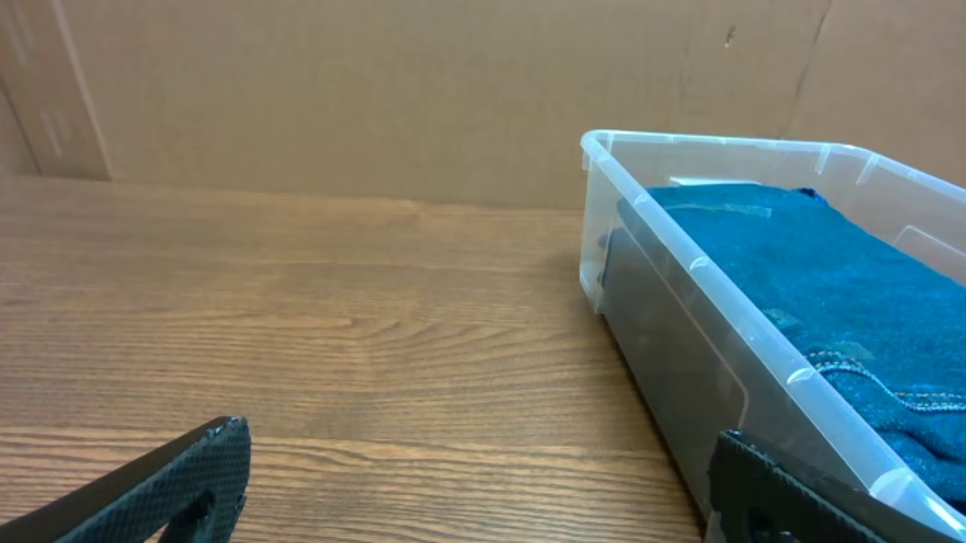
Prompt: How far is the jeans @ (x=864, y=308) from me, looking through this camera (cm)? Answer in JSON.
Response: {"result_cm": 25.3}

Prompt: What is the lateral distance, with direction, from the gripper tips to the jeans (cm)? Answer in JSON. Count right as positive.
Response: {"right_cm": 19.8}

